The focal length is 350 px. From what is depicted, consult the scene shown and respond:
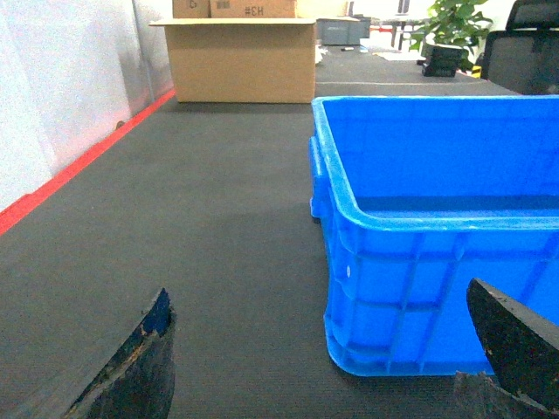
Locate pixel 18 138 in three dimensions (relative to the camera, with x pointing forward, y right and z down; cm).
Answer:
(62.3, -47.9, -14.1)

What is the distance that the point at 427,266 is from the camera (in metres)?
0.24

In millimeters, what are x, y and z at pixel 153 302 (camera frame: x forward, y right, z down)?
(91, -35, 22)

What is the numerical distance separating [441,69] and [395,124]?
131.8 centimetres

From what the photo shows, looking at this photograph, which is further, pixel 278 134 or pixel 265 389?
pixel 278 134

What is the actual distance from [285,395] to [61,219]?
0.46 metres

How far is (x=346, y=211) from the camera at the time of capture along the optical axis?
9.26 inches

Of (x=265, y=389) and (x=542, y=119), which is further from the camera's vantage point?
(x=542, y=119)

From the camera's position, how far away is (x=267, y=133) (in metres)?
0.91

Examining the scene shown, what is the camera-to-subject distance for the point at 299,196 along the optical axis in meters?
0.61

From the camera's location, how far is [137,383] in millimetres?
75

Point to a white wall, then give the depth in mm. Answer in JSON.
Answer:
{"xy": [51, 86], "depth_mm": 712}

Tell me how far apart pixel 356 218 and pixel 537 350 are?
6.09 inches

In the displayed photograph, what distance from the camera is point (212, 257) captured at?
0.46 meters

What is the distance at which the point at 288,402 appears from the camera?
11.76 inches

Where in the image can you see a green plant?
(450,22)

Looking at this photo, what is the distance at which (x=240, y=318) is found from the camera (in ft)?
1.23

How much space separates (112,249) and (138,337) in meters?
0.45

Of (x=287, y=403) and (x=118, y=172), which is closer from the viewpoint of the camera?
(x=287, y=403)
